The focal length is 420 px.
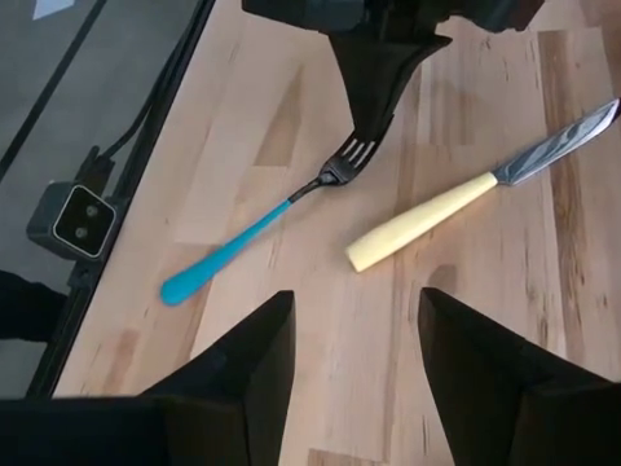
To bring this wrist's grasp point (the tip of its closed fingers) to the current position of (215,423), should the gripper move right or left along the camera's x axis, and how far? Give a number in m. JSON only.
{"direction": "left", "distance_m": 0.022}

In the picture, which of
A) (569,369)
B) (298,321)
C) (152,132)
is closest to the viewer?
(569,369)

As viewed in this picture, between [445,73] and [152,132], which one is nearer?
[445,73]

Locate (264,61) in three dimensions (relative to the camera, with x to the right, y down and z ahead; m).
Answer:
(-0.044, -0.162, 0.398)

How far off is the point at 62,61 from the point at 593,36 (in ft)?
8.582

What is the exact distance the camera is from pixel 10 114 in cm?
214.4

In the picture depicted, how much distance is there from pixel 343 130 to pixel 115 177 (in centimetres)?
19.7

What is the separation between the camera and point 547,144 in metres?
0.281

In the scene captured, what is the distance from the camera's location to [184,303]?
0.293m

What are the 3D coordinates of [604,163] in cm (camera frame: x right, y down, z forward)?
(19.1, -4.5, 26.8)

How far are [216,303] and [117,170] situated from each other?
159 millimetres

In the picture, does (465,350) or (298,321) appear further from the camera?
(298,321)

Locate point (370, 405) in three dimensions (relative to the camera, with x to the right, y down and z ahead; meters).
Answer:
(0.033, 0.096, 0.233)

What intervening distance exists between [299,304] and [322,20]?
166 mm

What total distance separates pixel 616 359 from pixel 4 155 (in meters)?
2.439

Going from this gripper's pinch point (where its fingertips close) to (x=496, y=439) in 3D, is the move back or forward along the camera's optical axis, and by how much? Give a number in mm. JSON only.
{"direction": "back", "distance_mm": 42}

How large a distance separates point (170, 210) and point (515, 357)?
0.310 metres

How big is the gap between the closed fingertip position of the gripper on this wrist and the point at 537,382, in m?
0.054

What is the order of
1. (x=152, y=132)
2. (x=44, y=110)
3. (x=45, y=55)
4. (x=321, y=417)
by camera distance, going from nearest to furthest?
(x=321, y=417)
(x=152, y=132)
(x=44, y=110)
(x=45, y=55)

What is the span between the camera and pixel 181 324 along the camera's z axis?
286mm

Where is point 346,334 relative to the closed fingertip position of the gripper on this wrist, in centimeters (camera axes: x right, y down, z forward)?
(1.0, 4.3, 14.7)

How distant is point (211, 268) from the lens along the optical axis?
0.297 meters

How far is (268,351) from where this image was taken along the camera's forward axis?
7.1 cm

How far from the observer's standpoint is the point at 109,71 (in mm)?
2112

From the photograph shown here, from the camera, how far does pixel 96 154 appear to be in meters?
0.337

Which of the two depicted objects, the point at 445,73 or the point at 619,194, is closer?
the point at 619,194

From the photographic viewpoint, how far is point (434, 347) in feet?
0.297
